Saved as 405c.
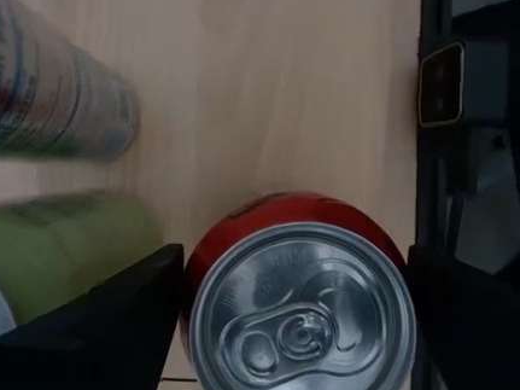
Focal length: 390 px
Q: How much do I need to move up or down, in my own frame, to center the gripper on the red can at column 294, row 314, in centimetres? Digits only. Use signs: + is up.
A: -0.5
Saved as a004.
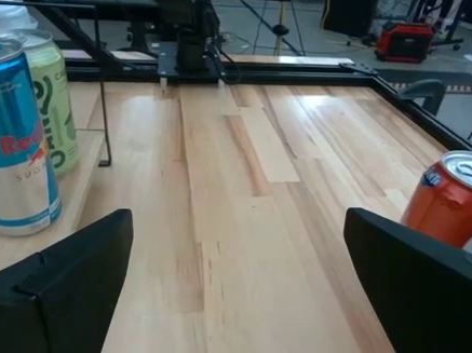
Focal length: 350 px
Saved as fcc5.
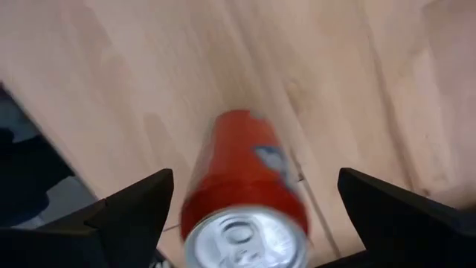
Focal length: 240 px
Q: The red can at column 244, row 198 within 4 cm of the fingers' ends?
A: yes
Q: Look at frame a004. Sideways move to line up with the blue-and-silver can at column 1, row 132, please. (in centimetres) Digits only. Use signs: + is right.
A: -13.8
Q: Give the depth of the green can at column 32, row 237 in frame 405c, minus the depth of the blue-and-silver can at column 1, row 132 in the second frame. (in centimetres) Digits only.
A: -10.7
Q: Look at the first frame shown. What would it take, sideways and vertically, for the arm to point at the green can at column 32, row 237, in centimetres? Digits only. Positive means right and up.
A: (-7.3, 0.8)
